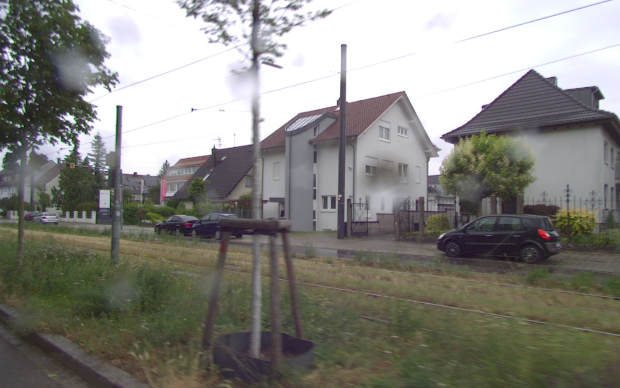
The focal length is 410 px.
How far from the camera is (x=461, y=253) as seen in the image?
15.0m

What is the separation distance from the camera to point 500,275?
971cm

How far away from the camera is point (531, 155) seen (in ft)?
67.0

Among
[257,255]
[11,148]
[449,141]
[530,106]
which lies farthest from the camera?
[449,141]

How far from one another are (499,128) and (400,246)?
11343mm

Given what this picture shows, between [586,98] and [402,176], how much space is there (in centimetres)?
1409

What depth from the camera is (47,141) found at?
9505 millimetres

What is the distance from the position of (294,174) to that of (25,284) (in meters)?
25.4

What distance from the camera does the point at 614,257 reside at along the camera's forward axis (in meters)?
14.4

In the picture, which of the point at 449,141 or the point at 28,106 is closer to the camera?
the point at 28,106

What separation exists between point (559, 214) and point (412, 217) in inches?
417

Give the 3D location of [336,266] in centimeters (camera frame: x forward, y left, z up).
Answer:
(1176, -75, -202)

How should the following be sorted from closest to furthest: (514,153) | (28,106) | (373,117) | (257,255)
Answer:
(28,106) < (257,255) < (514,153) < (373,117)

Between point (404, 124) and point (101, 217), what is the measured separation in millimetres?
38153

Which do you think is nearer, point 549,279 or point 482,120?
point 549,279

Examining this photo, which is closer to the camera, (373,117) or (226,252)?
(226,252)

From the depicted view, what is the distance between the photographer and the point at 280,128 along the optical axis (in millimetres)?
39704

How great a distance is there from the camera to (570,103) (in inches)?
940

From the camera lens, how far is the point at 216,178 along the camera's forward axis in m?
44.2

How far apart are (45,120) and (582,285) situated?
37.9 feet

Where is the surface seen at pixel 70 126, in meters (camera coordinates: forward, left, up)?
(9.94, 5.70, 1.57)

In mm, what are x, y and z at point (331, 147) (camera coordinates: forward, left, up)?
(31518, -1674, 3415)

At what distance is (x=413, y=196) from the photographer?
118 feet
